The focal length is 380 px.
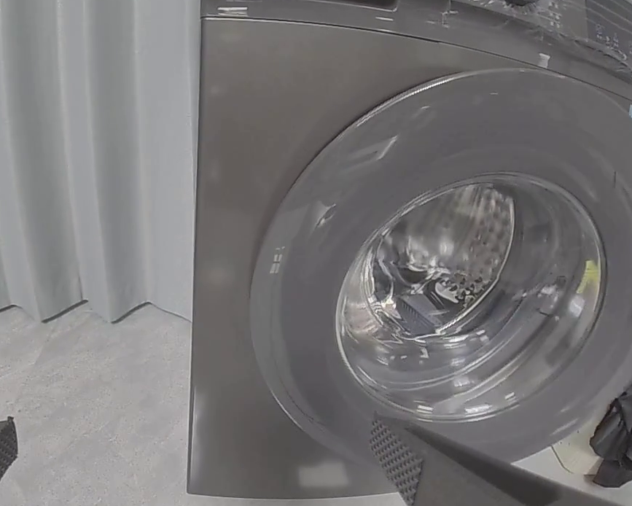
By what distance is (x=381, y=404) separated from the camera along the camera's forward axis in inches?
19.14

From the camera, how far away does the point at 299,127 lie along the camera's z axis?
334mm

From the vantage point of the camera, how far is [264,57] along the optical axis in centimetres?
29.9

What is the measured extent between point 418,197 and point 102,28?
2.352ft

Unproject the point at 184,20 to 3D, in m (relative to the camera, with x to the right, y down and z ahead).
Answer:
(-0.243, -0.483, 0.669)

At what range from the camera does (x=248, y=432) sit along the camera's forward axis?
1.642 feet

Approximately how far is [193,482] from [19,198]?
72.5 centimetres

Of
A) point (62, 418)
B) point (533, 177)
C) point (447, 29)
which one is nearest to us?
point (447, 29)

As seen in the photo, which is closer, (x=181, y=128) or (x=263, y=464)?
(x=263, y=464)

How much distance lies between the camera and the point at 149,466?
602 mm

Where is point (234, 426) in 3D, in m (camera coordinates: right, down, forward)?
(-0.100, 0.238, 0.490)

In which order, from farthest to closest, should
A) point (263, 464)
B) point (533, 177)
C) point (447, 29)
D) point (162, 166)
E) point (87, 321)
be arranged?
point (87, 321) → point (162, 166) → point (263, 464) → point (533, 177) → point (447, 29)

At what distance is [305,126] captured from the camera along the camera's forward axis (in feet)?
1.097

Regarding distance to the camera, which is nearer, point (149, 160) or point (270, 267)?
point (270, 267)

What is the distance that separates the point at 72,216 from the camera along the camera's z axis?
2.725 feet

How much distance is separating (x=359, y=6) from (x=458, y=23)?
3.81 inches

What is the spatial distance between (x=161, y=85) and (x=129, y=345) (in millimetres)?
649

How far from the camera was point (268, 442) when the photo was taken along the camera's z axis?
0.517m

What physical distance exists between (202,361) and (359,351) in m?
0.192

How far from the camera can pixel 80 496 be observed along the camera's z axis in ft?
1.649

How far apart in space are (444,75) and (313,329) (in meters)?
0.281

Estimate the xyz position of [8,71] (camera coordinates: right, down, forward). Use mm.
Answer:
(-625, -397, 571)

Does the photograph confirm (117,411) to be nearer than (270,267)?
No
